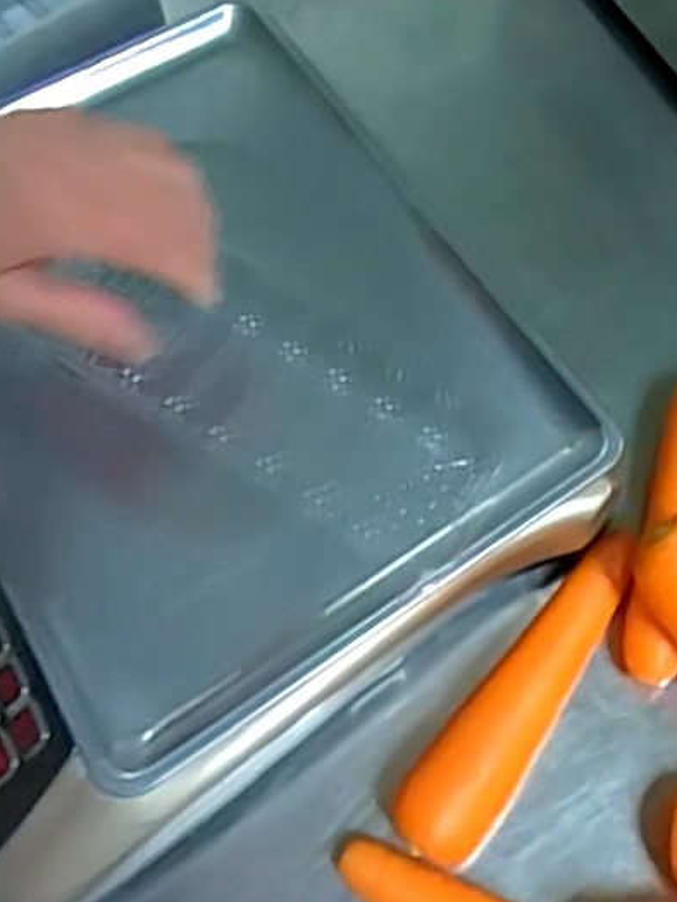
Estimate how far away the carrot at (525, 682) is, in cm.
46.5
